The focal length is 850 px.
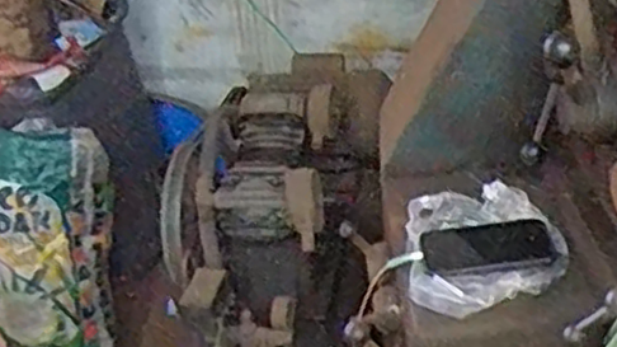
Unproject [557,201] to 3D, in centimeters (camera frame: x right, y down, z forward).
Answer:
(32.6, 3.7, 109.9)

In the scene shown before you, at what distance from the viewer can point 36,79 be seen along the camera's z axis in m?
1.718

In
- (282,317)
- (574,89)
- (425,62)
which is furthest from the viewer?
(282,317)

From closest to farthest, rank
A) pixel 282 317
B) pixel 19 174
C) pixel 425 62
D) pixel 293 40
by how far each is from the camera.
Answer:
pixel 425 62
pixel 282 317
pixel 19 174
pixel 293 40

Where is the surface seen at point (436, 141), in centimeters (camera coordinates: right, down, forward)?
(18.0, -4.5, 119.6)

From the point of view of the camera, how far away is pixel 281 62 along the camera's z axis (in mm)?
2239

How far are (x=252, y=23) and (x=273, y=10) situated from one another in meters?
0.088

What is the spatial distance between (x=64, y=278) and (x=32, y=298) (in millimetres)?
75

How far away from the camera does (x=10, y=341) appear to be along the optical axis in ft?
5.834

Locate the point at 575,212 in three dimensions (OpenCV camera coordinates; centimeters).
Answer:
(34.0, 5.0, 106.9)

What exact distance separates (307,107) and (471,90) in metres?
0.404

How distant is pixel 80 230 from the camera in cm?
180.0

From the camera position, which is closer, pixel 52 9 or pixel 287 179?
pixel 287 179

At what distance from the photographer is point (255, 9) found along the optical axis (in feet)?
7.095

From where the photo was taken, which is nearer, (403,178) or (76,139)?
(403,178)

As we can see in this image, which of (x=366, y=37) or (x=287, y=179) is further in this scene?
(x=366, y=37)

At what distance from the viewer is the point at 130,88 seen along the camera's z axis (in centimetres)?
209.8

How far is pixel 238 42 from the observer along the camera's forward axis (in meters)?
2.186

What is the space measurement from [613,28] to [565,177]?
27.3 cm

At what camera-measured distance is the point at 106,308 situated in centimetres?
183.6

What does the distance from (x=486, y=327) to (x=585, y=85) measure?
0.297 metres

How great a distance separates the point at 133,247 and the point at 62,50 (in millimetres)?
447

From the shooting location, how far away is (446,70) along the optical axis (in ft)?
3.819
